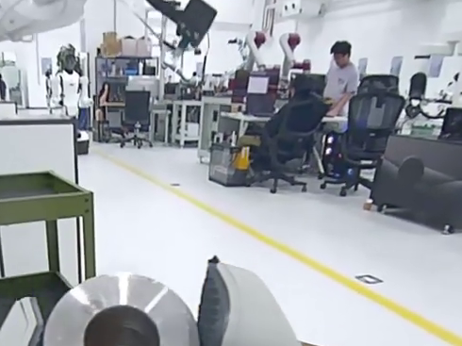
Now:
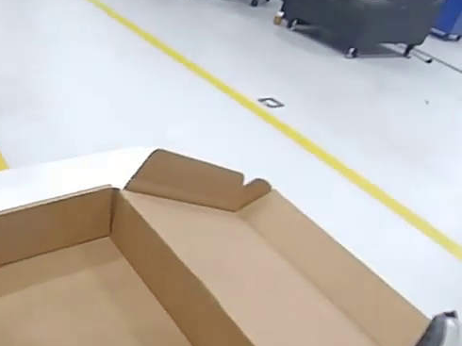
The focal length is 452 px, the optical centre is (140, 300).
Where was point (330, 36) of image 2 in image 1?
[423, 216]
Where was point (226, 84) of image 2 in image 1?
[322, 264]
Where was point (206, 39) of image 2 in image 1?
[300, 226]
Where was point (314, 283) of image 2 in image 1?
out of view
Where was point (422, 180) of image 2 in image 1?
out of view
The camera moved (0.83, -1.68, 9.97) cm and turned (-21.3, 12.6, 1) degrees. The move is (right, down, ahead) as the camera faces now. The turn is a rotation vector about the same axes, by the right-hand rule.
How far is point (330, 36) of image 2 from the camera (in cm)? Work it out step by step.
Same point in image 1: (423, 216)
Lens distortion: too large to triangulate
Estimated depth ≈ 334.4 cm
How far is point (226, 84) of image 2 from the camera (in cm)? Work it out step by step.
Same point in image 1: (322, 264)
Lens distortion: small
With the camera's turn undone = (322, 264) rotated by (21.3, -12.6, -1) degrees = (224, 86)
Parallax in x = 224 − 226 = -2 px, too small to triangulate
Estimated depth ≈ 246.6 cm
